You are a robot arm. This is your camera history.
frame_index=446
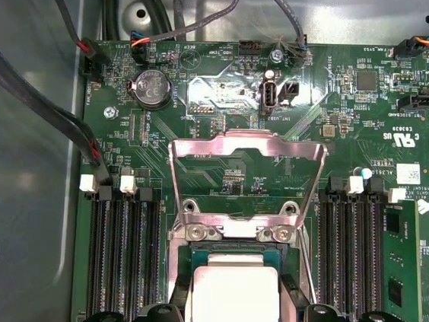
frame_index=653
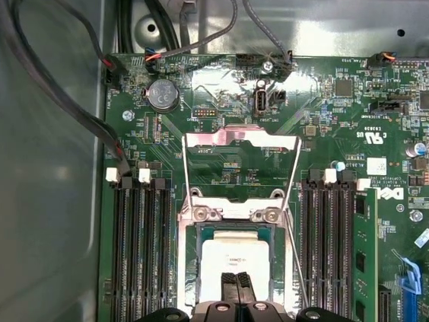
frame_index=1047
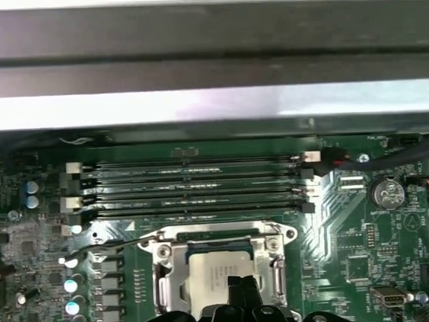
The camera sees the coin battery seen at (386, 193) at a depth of 19.2 cm.
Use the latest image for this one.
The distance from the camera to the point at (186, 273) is 18.7 cm.
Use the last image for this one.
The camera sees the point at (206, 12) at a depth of 4.7 cm.
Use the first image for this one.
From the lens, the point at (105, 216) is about 16.5 cm away.
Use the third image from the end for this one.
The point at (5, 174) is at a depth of 11.9 cm.
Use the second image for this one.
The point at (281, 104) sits 20.4 cm from the camera.
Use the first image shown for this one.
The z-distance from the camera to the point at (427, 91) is 16.5 cm.
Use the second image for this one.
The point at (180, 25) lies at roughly 22.6 cm from the camera.
